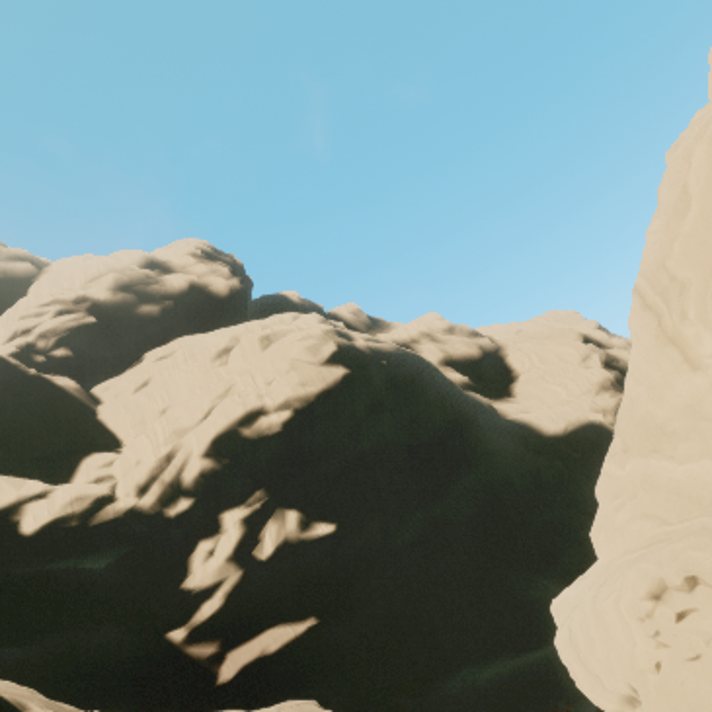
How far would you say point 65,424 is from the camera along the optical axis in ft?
182

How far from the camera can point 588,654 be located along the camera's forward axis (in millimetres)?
26422

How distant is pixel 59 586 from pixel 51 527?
158 inches

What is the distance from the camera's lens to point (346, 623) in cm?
4643

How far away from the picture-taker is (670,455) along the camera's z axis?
2554 centimetres

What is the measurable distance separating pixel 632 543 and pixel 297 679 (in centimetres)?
2647

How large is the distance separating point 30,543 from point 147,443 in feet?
33.2

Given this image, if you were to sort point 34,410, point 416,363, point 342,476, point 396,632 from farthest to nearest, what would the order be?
point 416,363
point 34,410
point 342,476
point 396,632

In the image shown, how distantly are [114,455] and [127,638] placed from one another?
15.1 meters

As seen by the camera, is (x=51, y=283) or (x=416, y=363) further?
(x=51, y=283)

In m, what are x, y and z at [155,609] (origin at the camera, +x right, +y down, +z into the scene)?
(-13.12, 16.35, 43.48)

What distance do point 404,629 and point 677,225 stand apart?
3432 cm

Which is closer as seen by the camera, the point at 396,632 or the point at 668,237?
the point at 668,237

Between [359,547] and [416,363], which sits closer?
[359,547]

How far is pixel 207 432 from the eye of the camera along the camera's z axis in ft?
160

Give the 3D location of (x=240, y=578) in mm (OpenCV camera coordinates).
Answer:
(-7872, 15058, 45252)

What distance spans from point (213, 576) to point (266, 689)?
7.77 metres

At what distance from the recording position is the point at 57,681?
117 ft

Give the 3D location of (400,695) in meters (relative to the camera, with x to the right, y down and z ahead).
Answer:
(3.12, 22.71, 44.90)

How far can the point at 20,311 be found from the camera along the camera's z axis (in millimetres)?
66035

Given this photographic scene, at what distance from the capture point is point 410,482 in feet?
181

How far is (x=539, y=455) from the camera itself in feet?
227

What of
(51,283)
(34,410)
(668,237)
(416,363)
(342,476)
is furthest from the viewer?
(51,283)
